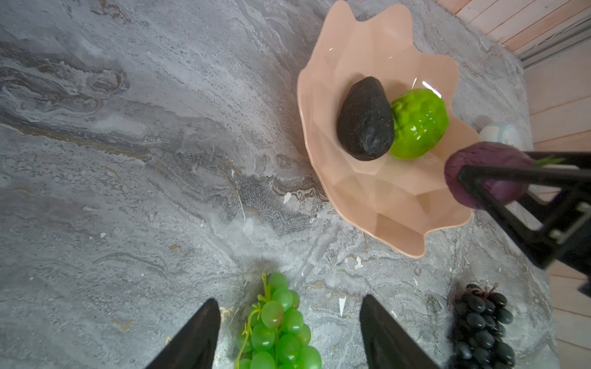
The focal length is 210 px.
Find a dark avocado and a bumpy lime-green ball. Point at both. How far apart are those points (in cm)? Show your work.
Dark avocado: at (366, 121), depth ≈ 20.3 cm
Bumpy lime-green ball: at (421, 122), depth ≈ 20.9 cm
Offset across the image ≈ 5.8 cm
Depth offset = 20.9 − 20.3 = 0.6 cm
Straight-line distance = √(offset across the image² + depth offset²) = √(5.8² + 0.6²) = 5.8 cm
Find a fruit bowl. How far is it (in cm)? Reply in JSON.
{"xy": [391, 195], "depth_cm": 25.8}
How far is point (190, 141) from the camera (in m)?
0.19
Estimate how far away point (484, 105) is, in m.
0.41
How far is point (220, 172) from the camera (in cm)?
19.9
